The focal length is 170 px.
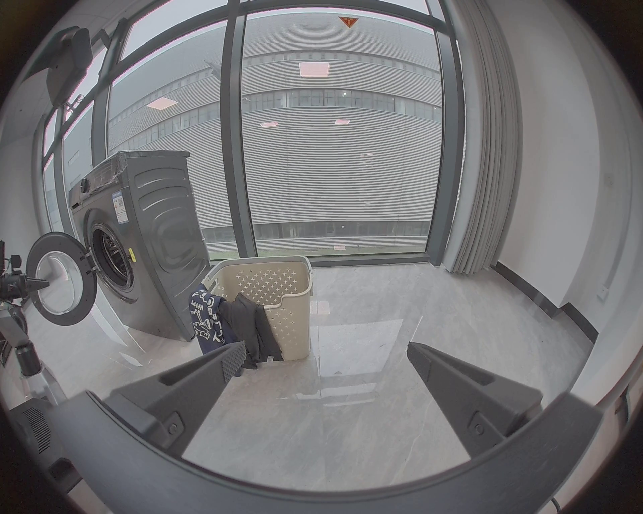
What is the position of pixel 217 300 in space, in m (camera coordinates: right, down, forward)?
(-0.295, 0.123, 0.437)

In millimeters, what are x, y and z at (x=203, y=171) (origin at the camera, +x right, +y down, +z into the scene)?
(-813, -589, 980)

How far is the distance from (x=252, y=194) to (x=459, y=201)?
146.3 centimetres

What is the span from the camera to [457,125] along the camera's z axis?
2.614ft

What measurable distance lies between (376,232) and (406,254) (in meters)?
0.338

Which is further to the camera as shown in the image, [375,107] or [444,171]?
[444,171]

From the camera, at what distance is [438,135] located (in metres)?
0.967

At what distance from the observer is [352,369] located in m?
0.592

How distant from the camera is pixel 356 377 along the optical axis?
559 mm

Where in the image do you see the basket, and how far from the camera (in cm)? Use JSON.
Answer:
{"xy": [269, 294], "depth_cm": 75.0}

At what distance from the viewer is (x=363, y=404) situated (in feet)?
1.528

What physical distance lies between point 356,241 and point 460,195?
854 mm

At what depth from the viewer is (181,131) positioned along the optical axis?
2.711ft

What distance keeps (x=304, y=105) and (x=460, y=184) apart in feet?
3.867

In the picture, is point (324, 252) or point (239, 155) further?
point (324, 252)

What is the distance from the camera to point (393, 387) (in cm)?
51.0

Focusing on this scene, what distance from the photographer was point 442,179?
3.529 ft
